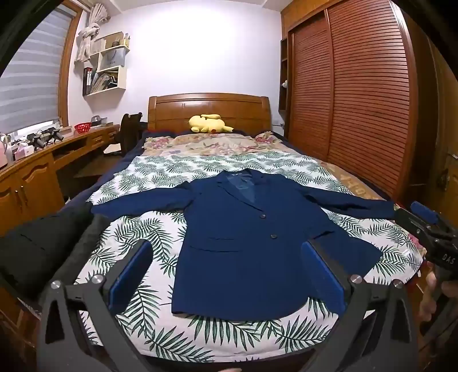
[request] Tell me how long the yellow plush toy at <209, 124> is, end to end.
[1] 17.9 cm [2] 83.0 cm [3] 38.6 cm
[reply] [3]
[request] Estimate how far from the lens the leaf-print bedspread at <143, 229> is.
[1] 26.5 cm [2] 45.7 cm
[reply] [2]
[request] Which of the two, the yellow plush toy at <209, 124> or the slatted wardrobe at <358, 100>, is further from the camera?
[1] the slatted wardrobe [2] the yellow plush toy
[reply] [2]
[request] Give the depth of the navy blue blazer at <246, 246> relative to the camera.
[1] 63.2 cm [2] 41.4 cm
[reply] [2]
